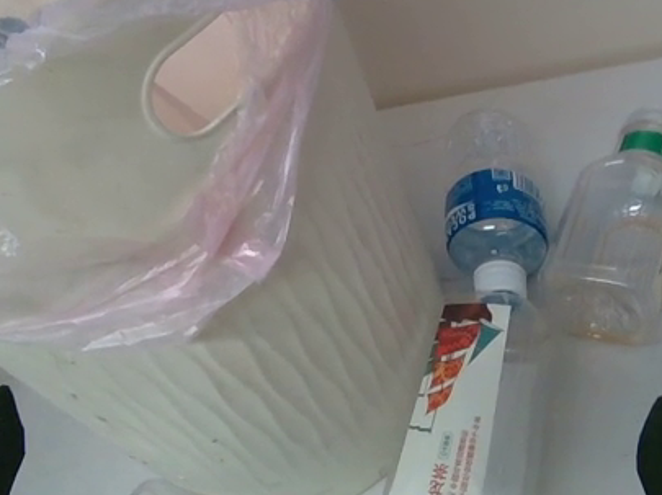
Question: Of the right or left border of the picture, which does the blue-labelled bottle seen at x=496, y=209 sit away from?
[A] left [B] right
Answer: A

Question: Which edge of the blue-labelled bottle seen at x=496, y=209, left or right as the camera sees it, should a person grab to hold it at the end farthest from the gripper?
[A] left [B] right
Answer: B

